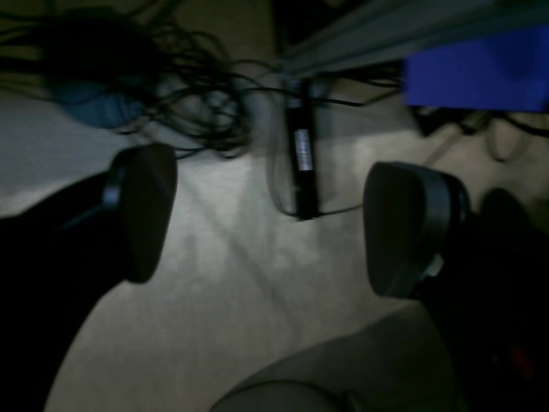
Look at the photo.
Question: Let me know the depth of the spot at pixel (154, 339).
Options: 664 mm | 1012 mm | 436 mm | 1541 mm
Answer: 1012 mm

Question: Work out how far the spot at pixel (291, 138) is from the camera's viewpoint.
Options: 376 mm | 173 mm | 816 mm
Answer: 816 mm

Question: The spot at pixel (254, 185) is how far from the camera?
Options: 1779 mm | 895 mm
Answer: 895 mm

